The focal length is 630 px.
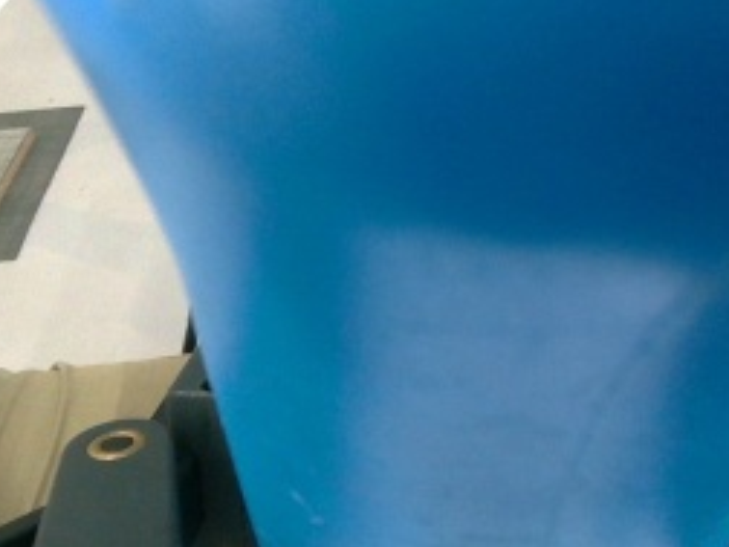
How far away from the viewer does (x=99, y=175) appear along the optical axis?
5.246 feet

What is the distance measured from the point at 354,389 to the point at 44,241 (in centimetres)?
155.7

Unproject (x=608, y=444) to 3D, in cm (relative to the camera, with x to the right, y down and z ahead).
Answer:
(2.0, 1.4, 5.1)

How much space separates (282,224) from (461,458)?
0.085 ft

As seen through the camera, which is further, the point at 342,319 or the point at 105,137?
the point at 105,137

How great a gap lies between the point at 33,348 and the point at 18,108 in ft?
3.25

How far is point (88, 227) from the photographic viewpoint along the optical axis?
1.46 m

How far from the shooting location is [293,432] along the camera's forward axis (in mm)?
58

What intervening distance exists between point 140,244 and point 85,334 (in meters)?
0.26

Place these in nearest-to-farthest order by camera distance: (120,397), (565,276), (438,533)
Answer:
(565,276) → (438,533) → (120,397)

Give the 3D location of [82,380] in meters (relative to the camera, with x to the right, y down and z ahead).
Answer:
(-0.200, 0.076, 0.449)

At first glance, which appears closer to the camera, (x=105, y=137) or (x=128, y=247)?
(x=128, y=247)

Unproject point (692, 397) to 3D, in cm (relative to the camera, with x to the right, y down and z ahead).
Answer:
(2.6, 1.0, 4.8)

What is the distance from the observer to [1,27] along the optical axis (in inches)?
91.08

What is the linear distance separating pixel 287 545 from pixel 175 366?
0.42m

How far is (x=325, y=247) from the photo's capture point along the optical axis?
0.04m

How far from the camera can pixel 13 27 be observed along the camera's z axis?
230.5cm

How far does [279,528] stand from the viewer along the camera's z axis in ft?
0.24

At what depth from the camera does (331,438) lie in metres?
0.06

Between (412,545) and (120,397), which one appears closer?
(412,545)

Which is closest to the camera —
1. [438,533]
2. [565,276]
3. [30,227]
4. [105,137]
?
[565,276]

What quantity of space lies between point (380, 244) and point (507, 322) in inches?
0.42

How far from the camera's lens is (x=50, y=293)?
1.31 m
